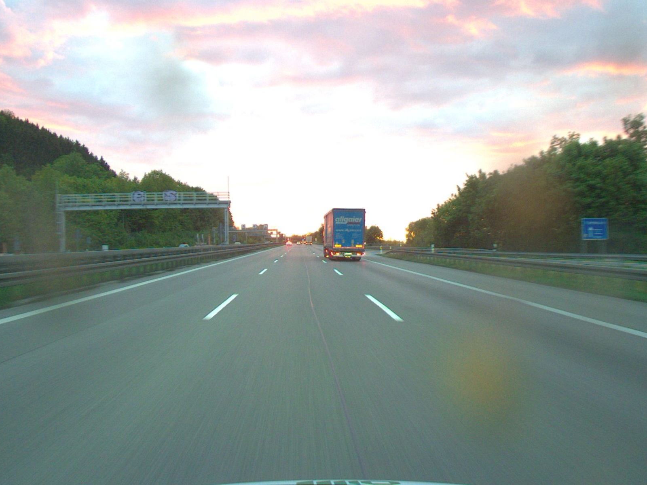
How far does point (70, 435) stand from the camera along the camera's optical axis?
5.16 m

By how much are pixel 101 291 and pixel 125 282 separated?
4528 millimetres

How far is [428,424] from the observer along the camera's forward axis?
5587mm

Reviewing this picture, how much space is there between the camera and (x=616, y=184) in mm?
59441

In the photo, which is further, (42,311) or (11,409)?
(42,311)

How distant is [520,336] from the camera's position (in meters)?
10.6

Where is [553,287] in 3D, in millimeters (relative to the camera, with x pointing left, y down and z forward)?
(-7819, 1473, 22361)

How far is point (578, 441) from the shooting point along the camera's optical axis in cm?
514

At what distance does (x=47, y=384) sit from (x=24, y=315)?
23.5ft

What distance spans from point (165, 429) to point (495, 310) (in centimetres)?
1070

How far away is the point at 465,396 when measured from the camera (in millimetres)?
6577

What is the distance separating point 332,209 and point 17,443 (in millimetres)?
46163

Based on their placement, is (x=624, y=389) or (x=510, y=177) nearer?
(x=624, y=389)

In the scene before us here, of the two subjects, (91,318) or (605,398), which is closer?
(605,398)

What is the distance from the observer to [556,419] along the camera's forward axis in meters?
5.76

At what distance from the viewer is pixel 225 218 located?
3013 inches

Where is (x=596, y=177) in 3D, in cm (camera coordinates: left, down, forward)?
(-2547, -578, 6130)

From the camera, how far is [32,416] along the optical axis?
566cm

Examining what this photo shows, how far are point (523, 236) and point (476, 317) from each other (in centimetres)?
6045

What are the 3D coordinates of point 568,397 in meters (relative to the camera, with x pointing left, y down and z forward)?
(-2.45, 1.48, 6.58)

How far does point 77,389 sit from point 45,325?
5.74 metres

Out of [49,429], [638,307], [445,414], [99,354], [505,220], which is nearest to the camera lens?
[49,429]

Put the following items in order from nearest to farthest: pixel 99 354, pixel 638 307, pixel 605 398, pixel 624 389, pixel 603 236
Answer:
1. pixel 605 398
2. pixel 624 389
3. pixel 99 354
4. pixel 638 307
5. pixel 603 236
